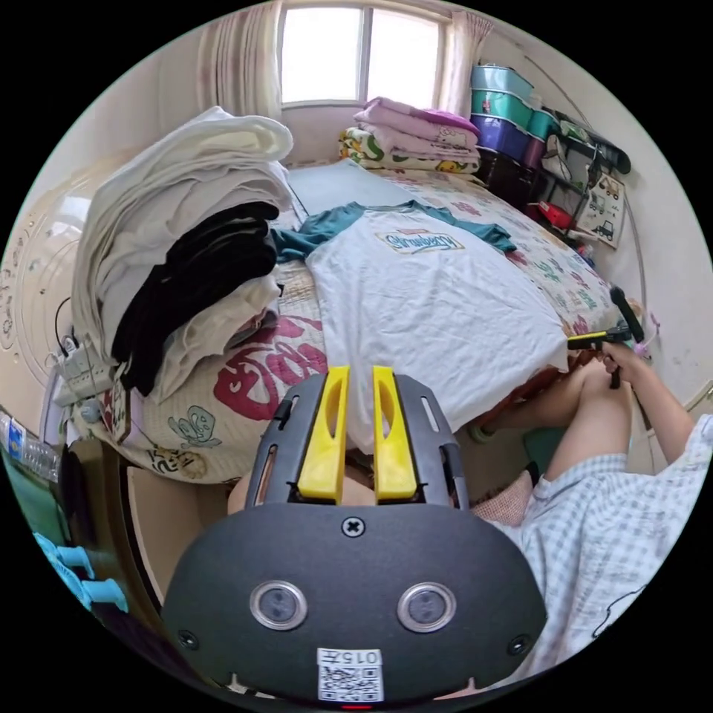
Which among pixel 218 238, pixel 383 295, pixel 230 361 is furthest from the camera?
pixel 383 295

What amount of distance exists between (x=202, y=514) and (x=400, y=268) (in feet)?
2.834

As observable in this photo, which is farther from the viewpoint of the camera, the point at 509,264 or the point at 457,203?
the point at 457,203

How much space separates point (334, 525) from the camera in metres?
0.046

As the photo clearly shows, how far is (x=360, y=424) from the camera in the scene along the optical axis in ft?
1.061

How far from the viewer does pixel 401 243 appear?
1.764 feet

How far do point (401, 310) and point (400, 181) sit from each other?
1.232 meters

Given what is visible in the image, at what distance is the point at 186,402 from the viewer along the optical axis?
29.1 cm

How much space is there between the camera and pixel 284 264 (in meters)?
0.518

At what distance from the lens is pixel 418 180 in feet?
3.516

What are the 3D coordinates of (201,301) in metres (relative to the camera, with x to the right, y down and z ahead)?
(-0.181, -0.071, 0.196)

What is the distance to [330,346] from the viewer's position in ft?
1.210

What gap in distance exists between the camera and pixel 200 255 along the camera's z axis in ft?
0.532

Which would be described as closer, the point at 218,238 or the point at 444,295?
the point at 218,238

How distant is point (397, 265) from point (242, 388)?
0.440m

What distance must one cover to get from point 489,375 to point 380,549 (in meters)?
0.386

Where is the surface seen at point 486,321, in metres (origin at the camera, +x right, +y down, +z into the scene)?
(0.285, -0.093, 0.406)

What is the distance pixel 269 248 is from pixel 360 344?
220 mm

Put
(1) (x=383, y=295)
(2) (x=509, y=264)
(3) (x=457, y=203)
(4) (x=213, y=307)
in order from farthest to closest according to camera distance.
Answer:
(3) (x=457, y=203) → (2) (x=509, y=264) → (1) (x=383, y=295) → (4) (x=213, y=307)

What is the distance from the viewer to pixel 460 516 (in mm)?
47

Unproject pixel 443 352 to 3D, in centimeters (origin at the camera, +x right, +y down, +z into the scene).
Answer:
(15.4, -2.0, 36.1)

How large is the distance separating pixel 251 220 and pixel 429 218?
0.733 metres

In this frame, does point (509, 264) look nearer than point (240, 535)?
No
